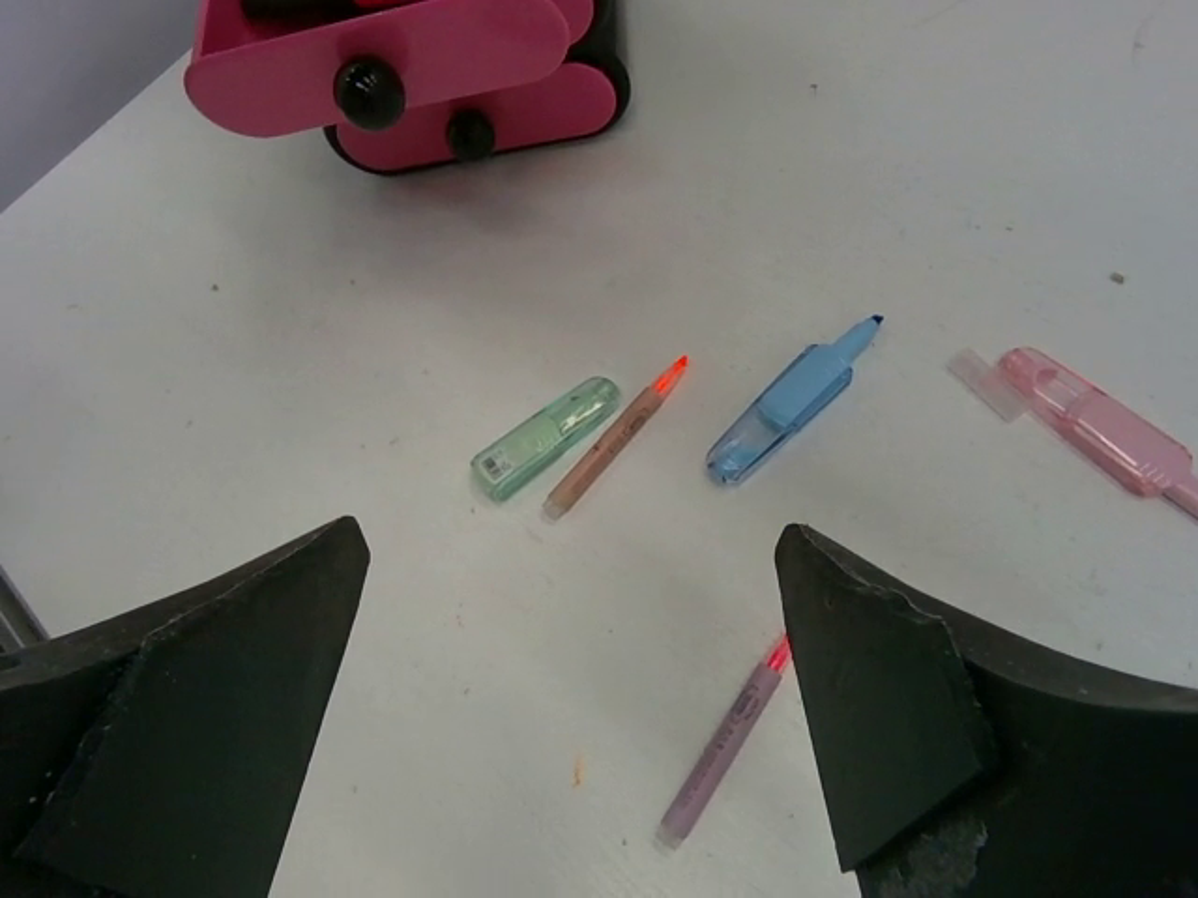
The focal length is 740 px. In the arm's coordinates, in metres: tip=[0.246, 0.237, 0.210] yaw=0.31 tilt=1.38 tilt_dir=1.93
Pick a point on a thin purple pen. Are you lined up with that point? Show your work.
Thin purple pen: at (751, 702)
Where the gripper would land, going straight down: (685, 704)
Error right in the image ≈ 0.028 m
Error up in the image ≈ -0.001 m
Image right, in the arm's axes = (cos(yaw), sin(yaw)) = (cos(0.31), sin(0.31)) = (0.952, 0.305)
Image up, in the arm's axes = (-sin(yaw), cos(yaw)) = (-0.305, 0.952)
Move = error right × image right + error up × image up = 0.028 × (0.952, 0.305) + (-0.001) × (-0.305, 0.952) = (0.027, 0.008) m
Goal = tip + move = (0.246, 0.237) + (0.027, 0.008) = (0.273, 0.245) m
Length of the move = √(0.027² + 0.008²) = 0.028 m
Lined up (within 0.02 m)? 0.028 ≥ 0.02, so no
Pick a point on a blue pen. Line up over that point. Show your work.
Blue pen: at (817, 375)
Where the gripper would land, going straight down: (685, 704)
Error right in the image ≈ 0.072 m
Error up in the image ≈ 0.147 m
Image right, in the arm's axes = (cos(yaw), sin(yaw)) = (cos(0.31), sin(0.31)) = (0.952, 0.305)
Image up, in the arm's axes = (-sin(yaw), cos(yaw)) = (-0.305, 0.952)
Move = error right × image right + error up × image up = 0.072 × (0.952, 0.305) + 0.147 × (-0.305, 0.952) = (0.024, 0.162) m
Goal = tip + move = (0.246, 0.237) + (0.024, 0.162) = (0.270, 0.399) m
Length of the move = √(0.024² + 0.162²) = 0.164 m
Lined up before the move (within 0.02 m)? 0.164 ≥ 0.02, so no
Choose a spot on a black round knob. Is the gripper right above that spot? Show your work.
Black round knob: at (367, 88)
Where the gripper would land, going straight down: (685, 704)
Error right in the image ≈ -0.105 m
Error up in the image ≈ 0.228 m
Image right, in the arm's axes = (cos(yaw), sin(yaw)) = (cos(0.31), sin(0.31)) = (0.952, 0.305)
Image up, in the arm's axes = (-sin(yaw), cos(yaw)) = (-0.305, 0.952)
Move = error right × image right + error up × image up = -0.105 × (0.952, 0.305) + 0.228 × (-0.305, 0.952) = (-0.169, 0.185) m
Goal = tip + move = (0.246, 0.237) + (-0.169, 0.185) = (0.077, 0.422) m
Length of the move = √((-0.169)² + 0.185²) = 0.251 m
Lined up (within 0.02 m)? 0.251 ≥ 0.02, so no
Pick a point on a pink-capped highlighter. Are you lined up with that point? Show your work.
Pink-capped highlighter: at (1137, 453)
Where the gripper would land, going straight down: (685, 704)
Error right in the image ≈ 0.198 m
Error up in the image ≈ 0.094 m
Image right, in the arm's axes = (cos(yaw), sin(yaw)) = (cos(0.31), sin(0.31)) = (0.952, 0.305)
Image up, in the arm's axes = (-sin(yaw), cos(yaw)) = (-0.305, 0.952)
Move = error right × image right + error up × image up = 0.198 × (0.952, 0.305) + 0.094 × (-0.305, 0.952) = (0.160, 0.150) m
Goal = tip + move = (0.246, 0.237) + (0.160, 0.150) = (0.406, 0.387) m
Length of the move = √(0.160² + 0.150²) = 0.219 m
Lined up (within 0.02 m)? 0.219 ≥ 0.02, so no
